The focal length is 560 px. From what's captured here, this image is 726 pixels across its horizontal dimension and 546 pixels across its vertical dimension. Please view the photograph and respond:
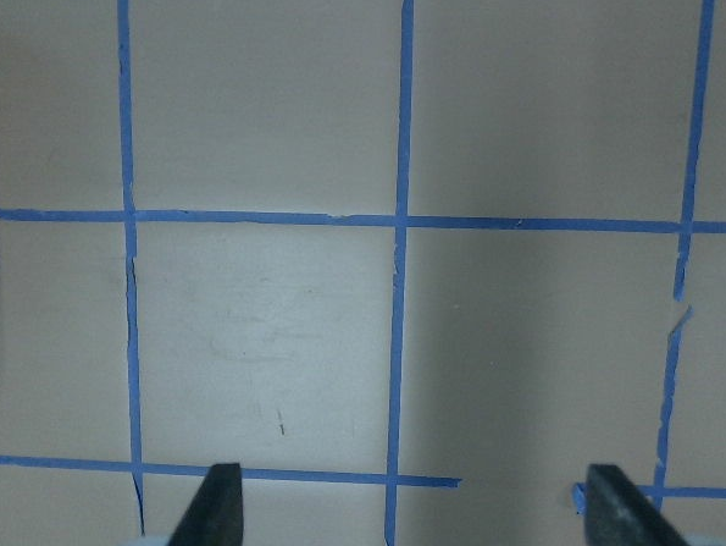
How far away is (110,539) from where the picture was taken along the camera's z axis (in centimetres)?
53.9

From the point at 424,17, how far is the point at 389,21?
28 mm

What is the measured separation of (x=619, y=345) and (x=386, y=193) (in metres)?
0.24

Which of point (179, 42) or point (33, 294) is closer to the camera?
point (179, 42)

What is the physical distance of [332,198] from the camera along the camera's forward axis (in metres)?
0.49

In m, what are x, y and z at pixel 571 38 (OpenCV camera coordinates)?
(0.172, -0.193, 0.462)

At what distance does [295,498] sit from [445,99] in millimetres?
382

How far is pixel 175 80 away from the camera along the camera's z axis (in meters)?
0.48

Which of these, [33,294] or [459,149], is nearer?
[459,149]

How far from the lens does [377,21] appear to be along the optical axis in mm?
469

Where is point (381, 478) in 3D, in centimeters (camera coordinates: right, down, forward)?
(1.7, 18.7, 51.6)

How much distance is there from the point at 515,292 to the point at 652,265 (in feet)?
0.39

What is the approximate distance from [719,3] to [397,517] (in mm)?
518

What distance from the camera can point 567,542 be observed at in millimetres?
515

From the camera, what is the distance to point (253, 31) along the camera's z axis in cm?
47.5

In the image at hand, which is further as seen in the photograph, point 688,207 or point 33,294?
point 33,294

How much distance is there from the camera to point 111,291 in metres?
0.51

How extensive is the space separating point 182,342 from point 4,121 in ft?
0.81

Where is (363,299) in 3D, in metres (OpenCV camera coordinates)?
(0.000, 0.024, 0.498)

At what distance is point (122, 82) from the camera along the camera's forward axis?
48.6 centimetres

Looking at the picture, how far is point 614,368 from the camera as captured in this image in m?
0.49
